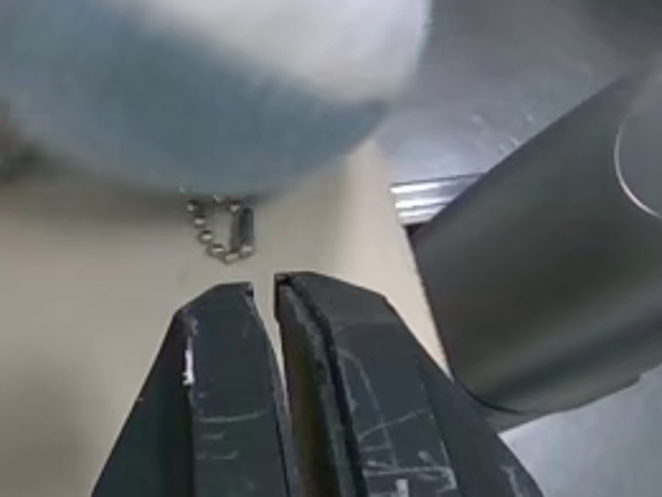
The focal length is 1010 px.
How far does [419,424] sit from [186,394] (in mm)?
17

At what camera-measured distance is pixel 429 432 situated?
0.240ft

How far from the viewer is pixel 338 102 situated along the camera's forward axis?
12.6 cm

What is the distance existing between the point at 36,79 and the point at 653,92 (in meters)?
0.247

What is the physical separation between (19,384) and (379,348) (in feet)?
0.242

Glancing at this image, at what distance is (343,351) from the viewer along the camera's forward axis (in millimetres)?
80

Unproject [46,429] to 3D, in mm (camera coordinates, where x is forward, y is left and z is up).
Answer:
(133, 39, -25)

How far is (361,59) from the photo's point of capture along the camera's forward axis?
0.126 metres

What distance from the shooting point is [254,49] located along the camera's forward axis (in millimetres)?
117

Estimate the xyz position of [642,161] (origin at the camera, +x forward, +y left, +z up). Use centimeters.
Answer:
(32.3, -9.4, 2.7)

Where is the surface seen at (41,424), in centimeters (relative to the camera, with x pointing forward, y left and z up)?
(13.4, 4.0, -2.5)

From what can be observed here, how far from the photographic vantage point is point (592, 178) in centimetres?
33.7

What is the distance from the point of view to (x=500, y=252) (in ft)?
1.242

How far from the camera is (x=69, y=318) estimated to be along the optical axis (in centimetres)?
14.3

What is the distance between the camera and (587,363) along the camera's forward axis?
386 millimetres
